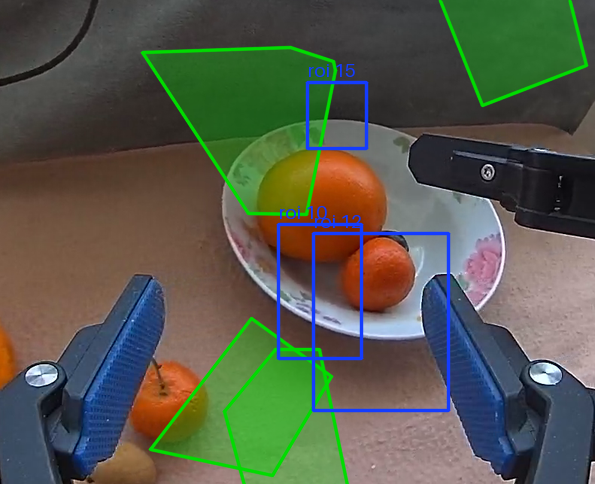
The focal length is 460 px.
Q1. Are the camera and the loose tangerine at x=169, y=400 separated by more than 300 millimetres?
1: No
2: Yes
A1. 1

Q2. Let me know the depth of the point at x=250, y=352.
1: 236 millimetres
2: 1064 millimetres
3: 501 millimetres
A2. 1

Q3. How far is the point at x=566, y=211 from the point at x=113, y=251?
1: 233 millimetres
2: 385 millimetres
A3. 1

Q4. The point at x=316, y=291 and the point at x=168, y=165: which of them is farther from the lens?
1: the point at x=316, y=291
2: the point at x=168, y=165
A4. 2

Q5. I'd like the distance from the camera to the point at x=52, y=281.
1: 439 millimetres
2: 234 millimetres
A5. 2

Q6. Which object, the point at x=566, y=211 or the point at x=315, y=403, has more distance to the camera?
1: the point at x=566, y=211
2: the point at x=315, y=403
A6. 2

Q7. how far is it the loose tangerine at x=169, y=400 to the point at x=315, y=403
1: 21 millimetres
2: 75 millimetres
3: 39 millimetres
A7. 2

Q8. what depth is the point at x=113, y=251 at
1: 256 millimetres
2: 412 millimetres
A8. 1

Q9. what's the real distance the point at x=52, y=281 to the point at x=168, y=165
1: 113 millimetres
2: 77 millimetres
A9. 1

